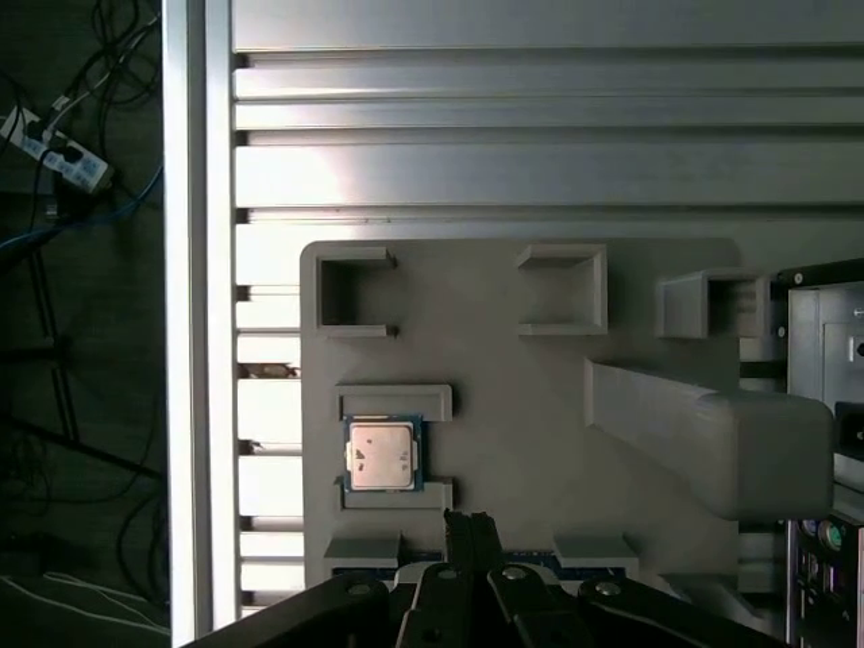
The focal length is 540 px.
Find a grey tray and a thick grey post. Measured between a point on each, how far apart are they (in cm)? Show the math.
Grey tray: at (513, 405), depth ≈ 26.6 cm
Thick grey post: at (702, 419), depth ≈ 13.4 cm
Difference across the image ≈ 3.1 cm
Depth difference = 26.6 - 13.4 = 13.2 cm
Total distance = sqrt(difference across the image^2 + depth difference^2) = sqrt(3.1^2 + 13.2^2) = 13.6 cm
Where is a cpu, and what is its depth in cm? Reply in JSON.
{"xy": [386, 455], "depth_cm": 25.4}
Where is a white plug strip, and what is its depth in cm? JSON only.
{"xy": [57, 150], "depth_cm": 108.1}
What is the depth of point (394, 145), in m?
0.27
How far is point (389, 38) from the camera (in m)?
0.27
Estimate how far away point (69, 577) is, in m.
1.15
